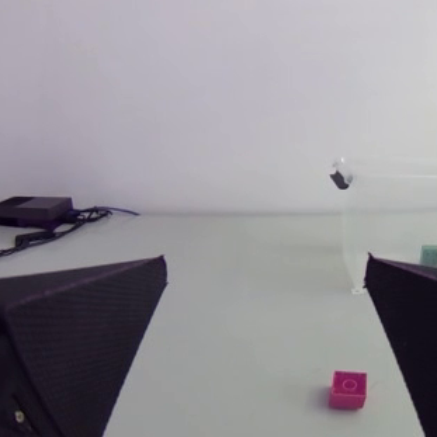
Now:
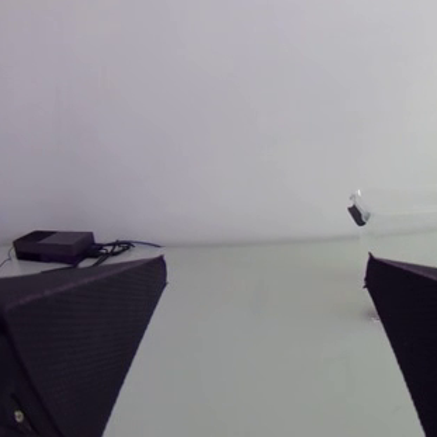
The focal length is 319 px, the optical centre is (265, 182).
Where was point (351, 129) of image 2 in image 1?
[338, 102]
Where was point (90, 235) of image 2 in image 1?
[68, 200]
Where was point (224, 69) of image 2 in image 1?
[211, 35]
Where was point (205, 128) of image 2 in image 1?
[189, 93]
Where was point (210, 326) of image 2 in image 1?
[182, 290]
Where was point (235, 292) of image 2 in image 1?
[210, 258]
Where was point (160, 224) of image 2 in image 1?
[139, 190]
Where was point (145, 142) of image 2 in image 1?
[128, 106]
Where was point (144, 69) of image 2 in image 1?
[131, 33]
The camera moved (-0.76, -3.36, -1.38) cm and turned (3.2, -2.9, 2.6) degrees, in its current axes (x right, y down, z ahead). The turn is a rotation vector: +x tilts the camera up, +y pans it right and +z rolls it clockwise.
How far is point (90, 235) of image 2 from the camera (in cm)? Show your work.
Same point in image 1: (68, 200)
Lens distortion: too large to triangulate
Estimated depth ≈ 78.0 cm
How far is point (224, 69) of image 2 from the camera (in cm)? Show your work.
Same point in image 1: (211, 35)
Lens distortion: too large to triangulate
Estimated depth ≈ 76.0 cm
